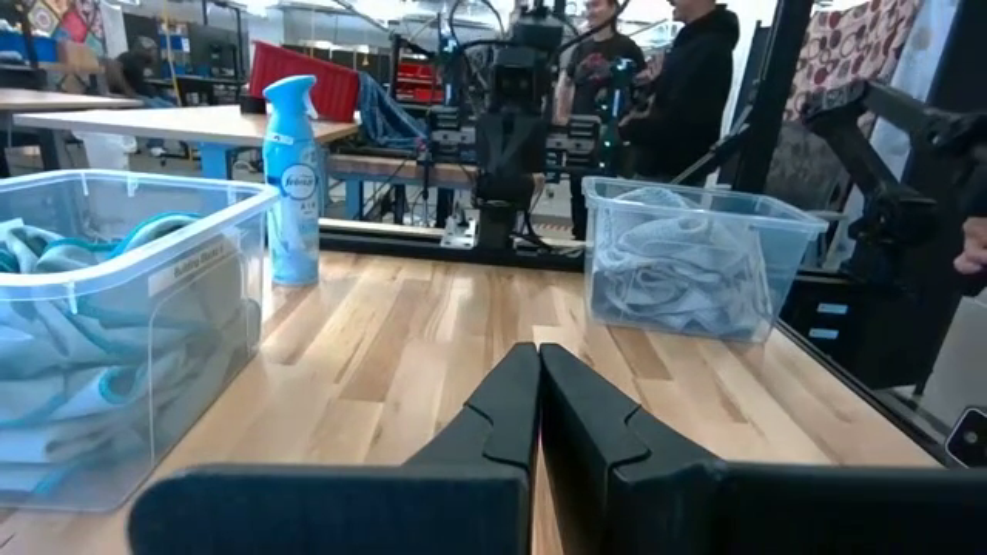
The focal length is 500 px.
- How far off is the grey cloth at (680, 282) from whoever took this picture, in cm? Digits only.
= 58
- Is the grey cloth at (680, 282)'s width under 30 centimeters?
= Yes.
